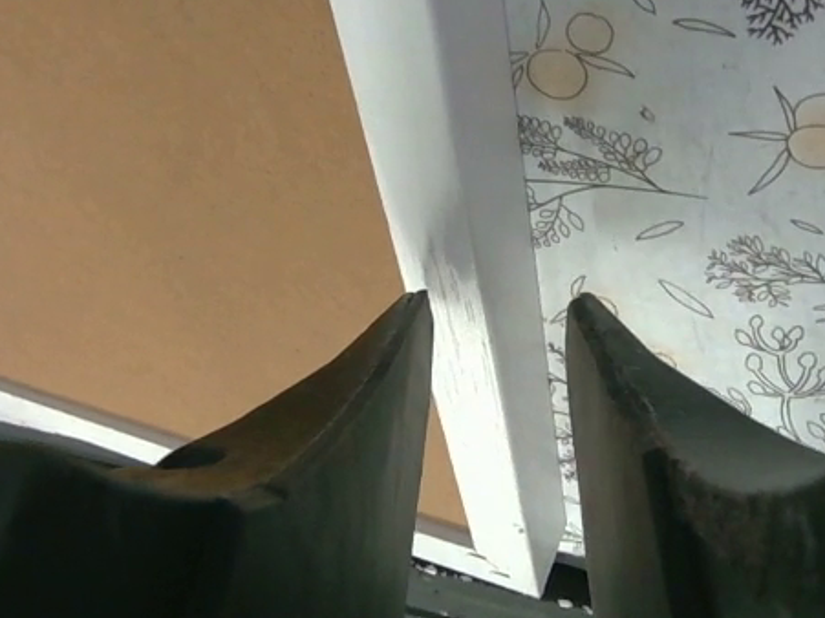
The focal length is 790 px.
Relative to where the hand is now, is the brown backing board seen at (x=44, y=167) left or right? The brown backing board seen at (x=44, y=167)? left.
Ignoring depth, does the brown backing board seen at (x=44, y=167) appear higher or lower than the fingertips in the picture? In the picture, the brown backing board seen at (x=44, y=167) appears higher than the fingertips.
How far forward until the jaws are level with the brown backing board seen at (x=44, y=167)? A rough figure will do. That'd be 5 cm.
